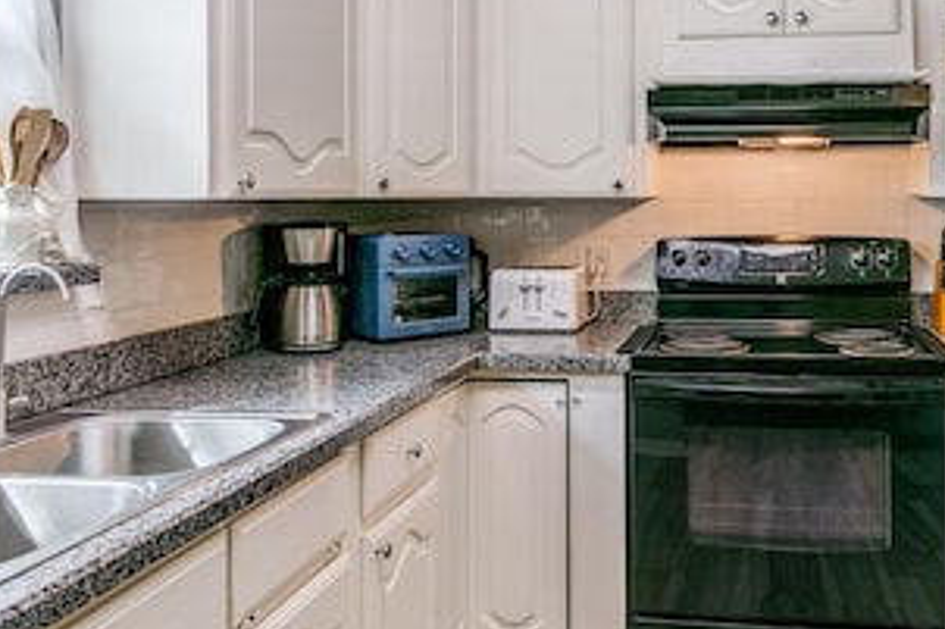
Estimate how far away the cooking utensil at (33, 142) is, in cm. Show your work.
Edge pixels: (35, 107), (21, 185)
True size ≈ 14.3 cm
Size in the image = √((35 − 21)² + (185 − 107)²) = 79 px
Focal length ≈ 1000 px
Distance = focal length × true size ÷ size in the image = 1000 × 14.3 ÷ 79 = 181.0 cm
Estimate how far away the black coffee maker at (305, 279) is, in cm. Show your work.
Edge pixels: (300, 222), (300, 353)
True size ≈ 33.3 cm
Size in the image = 353 − 222 = 131 px
Distance = focal length × true size ÷ size in the image = 1000 × 33.3 ÷ 131 = 254.2 cm
